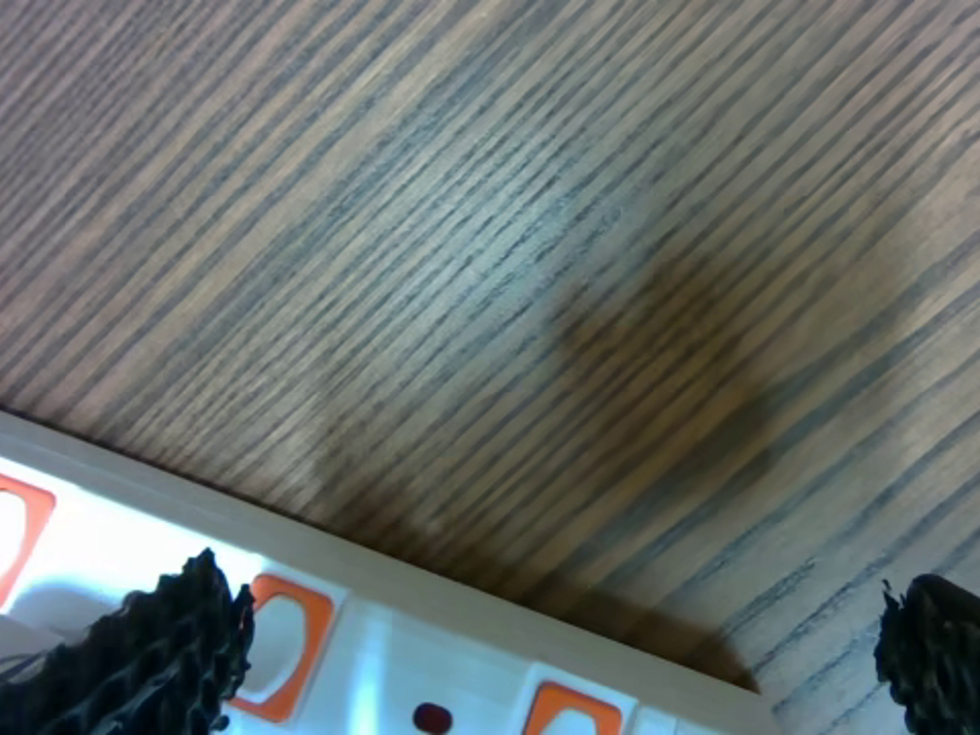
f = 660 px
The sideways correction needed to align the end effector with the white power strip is 3.3 cm left.
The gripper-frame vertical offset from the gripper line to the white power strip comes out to 2.1 cm down.
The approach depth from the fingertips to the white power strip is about 1.1 cm.
